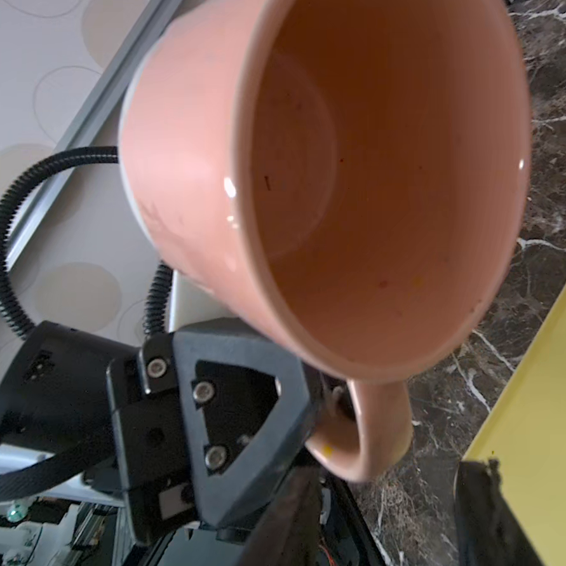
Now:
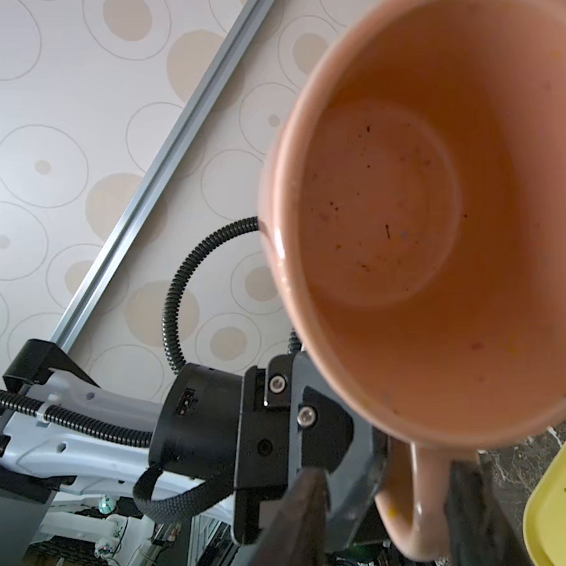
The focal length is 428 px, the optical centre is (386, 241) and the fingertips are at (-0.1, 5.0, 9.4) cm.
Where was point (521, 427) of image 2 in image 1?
[430, 349]
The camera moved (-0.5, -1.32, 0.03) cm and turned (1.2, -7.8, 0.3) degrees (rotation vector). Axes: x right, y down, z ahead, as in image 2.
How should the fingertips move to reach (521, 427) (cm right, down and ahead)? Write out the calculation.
In image 1: (430, 349)
Lens distortion: small
With the camera's turn undone = (430, 349) rotated by (-1.2, 7.8, -0.3) degrees = (491, 361)
Disparity in y = 361 − 427 = -66 px
Pixels from centre = 361 − 241 = 120 px
Depth = (focal length × move down − pixels from centre × move ahead) ÷ disparity = (428 × (-1.32) − 120 × 0.03) ÷ (-66) = (-564.96 − 3.6) ÷ (-66) = -568.56 ÷ (-66) = 8.6 cm
Right of the camera ≈ 2.7 cm
Down from the camera ≈ 3.5 cm
Offset = (right, down, depth) − fingertips = (2.7, 3.5, 8.6) − (-0.1, 5.0, 9.4) = (2.8, -1.5, -0.8) cm
Between the fingers? maybe
